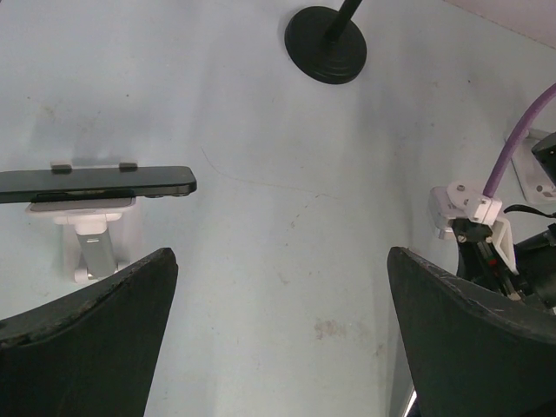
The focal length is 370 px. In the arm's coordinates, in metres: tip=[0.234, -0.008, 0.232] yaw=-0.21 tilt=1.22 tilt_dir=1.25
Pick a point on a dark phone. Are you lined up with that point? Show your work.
Dark phone: pixel (144, 182)
Where the gripper would land if lowered straight down: (212, 299)
Error right in the image: about -0.065 m
Error up in the image: about 0.075 m
Image right, in the arm's axes = (cos(yaw), sin(yaw)) = (cos(-0.21), sin(-0.21)) = (0.978, -0.208)
Image up, in the arm's axes = (-sin(yaw), cos(yaw)) = (0.208, 0.978)
Move = error right * image right + error up * image up = -0.065 * (0.978, -0.208) + 0.075 * (0.208, 0.978) = (-0.048, 0.087) m
Goal = tip + move = (0.234, -0.008) + (-0.048, 0.087) = (0.186, 0.079) m
Length of the move = sqrt((-0.048)^2 + 0.087^2) = 0.099 m
Lined up (within 0.02 m)? 0.099 >= 0.02, so no
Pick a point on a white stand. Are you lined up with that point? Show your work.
White stand: pixel (98, 256)
Where the gripper would land if lowered straight down: (212, 299)
Error right in the image: about -0.096 m
Error up in the image: about 0.027 m
Image right, in the arm's axes = (cos(yaw), sin(yaw)) = (cos(-0.21), sin(-0.21)) = (0.978, -0.208)
Image up, in the arm's axes = (-sin(yaw), cos(yaw)) = (0.208, 0.978)
Move = error right * image right + error up * image up = -0.096 * (0.978, -0.208) + 0.027 * (0.208, 0.978) = (-0.088, 0.046) m
Goal = tip + move = (0.234, -0.008) + (-0.088, 0.046) = (0.146, 0.038) m
Length of the move = sqrt((-0.088)^2 + 0.046^2) = 0.099 m
Lined up (within 0.02 m)? 0.099 >= 0.02, so no
